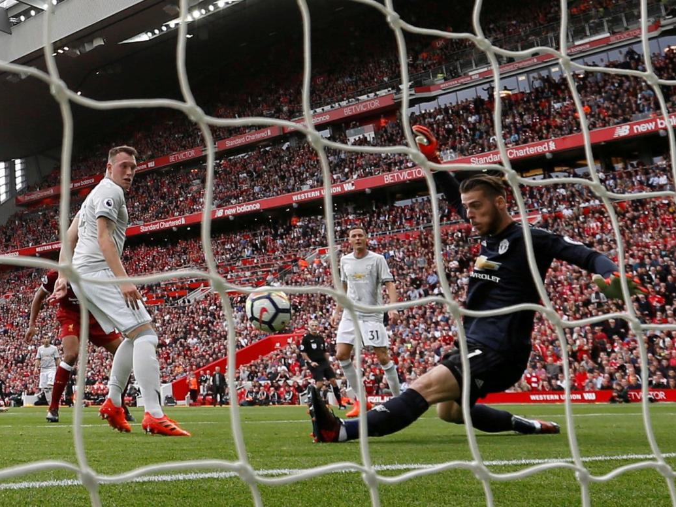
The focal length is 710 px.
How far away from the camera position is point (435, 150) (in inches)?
138

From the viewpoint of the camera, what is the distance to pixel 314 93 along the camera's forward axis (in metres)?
31.1

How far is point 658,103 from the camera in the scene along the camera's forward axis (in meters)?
20.6

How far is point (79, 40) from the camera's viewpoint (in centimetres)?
2461

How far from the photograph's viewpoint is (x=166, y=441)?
4.30 metres

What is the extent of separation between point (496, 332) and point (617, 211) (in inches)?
686

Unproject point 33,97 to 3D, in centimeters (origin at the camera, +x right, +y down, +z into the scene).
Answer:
(-1343, -687, 3096)

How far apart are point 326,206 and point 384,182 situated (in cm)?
2320

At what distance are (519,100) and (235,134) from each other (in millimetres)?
12910

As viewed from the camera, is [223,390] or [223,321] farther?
[223,321]

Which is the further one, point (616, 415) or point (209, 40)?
point (209, 40)

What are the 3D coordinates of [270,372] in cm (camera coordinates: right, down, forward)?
(-174, 307, 1824)

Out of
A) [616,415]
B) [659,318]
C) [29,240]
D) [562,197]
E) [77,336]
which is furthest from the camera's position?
[29,240]

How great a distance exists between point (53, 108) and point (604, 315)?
115 ft

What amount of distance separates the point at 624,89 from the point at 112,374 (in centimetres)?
2108

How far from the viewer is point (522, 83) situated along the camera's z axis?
25167 millimetres

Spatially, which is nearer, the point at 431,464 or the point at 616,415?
the point at 431,464

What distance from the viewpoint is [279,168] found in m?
29.9

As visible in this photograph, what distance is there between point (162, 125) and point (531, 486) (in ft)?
115

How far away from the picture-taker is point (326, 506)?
2.29m

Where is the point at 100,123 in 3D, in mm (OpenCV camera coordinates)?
(-12587, -6899, 37234)

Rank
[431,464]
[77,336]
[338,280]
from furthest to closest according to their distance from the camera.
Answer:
[77,336] → [431,464] → [338,280]

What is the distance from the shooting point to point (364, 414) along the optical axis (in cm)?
193
